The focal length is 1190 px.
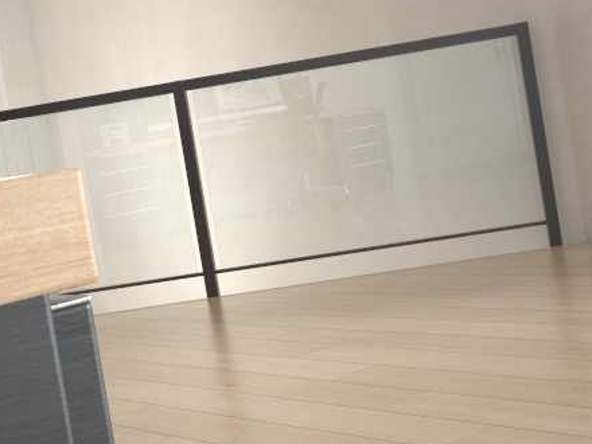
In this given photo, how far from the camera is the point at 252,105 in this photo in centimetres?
540

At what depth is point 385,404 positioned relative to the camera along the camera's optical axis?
10.0 feet

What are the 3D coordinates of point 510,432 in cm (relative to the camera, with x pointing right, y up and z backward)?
(47, -46, -264)

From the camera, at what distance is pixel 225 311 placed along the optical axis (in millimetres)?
4997

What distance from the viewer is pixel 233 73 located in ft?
17.6

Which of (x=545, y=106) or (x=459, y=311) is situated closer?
(x=459, y=311)

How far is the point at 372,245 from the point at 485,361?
2097 millimetres

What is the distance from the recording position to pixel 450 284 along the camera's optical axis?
476 cm

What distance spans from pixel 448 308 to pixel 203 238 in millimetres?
1571

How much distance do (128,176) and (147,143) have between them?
0.18 meters

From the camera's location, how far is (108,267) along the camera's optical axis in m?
5.53

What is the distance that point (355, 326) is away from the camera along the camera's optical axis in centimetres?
419

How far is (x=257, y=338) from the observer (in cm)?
426

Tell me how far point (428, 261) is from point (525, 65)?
49.9 inches

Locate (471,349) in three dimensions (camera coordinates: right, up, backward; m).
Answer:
(0.51, -0.37, -3.53)

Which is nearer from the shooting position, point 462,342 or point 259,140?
point 462,342

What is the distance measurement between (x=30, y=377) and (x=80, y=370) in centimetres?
2

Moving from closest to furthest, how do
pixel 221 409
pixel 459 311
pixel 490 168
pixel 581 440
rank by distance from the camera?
pixel 581 440
pixel 221 409
pixel 459 311
pixel 490 168

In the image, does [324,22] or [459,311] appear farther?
[324,22]

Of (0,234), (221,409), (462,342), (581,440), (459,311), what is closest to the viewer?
(0,234)

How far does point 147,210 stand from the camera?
5.49 metres

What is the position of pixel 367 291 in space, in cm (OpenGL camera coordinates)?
(29, -28, -492)

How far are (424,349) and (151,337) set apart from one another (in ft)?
4.59
